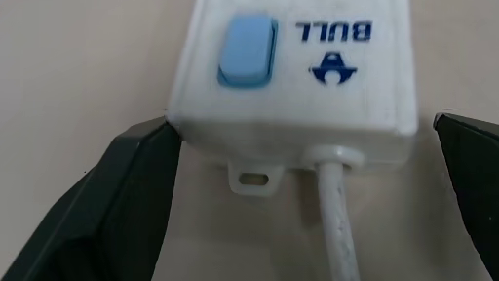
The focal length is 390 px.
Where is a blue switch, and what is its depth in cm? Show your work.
Pixel: (248, 55)
Opposite edges: (224, 48), (273, 54)
Apparent span = √((273 - 224)² + (54 - 48)²) = 49 px
Physical span ≈ 1.2 cm
Depth = focal length · physical span / apparent span = 390 · 1.2 / 49 = 9.6 cm
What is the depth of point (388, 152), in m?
0.086
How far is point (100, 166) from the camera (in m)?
0.070
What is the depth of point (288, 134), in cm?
8.6
